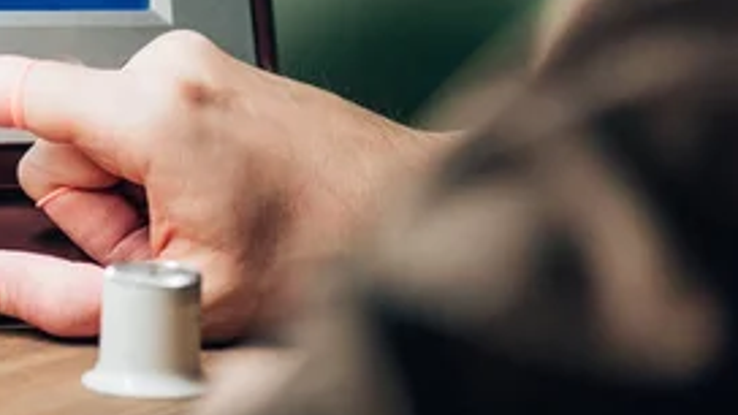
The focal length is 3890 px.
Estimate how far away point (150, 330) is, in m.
1.111
